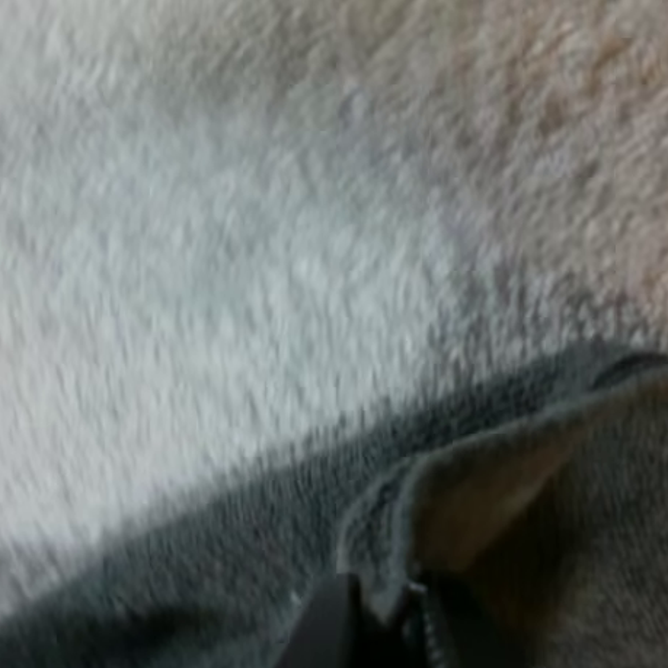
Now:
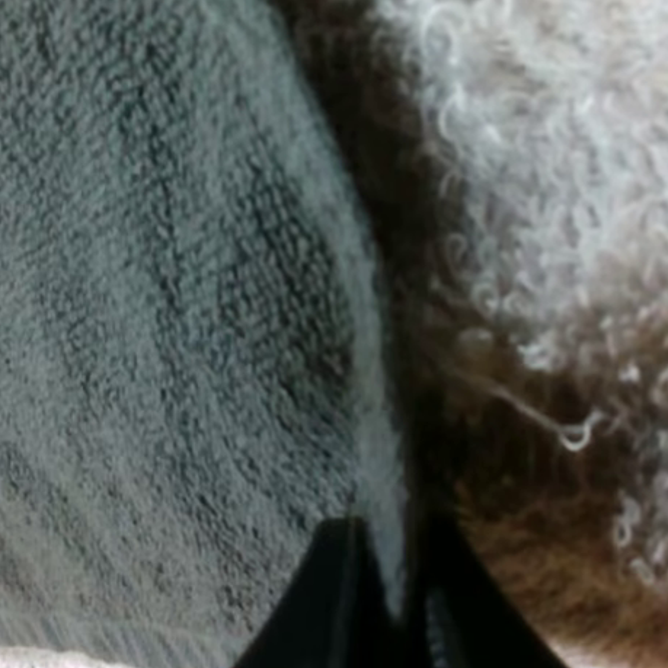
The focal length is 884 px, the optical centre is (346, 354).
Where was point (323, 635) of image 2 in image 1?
on the gripper
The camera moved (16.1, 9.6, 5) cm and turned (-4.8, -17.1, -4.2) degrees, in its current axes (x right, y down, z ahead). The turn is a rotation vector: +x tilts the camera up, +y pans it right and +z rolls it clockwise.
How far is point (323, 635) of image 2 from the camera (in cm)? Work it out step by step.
Same point in image 1: it moves with the camera, so can't triangulate
Depth ≈ 7.6 cm
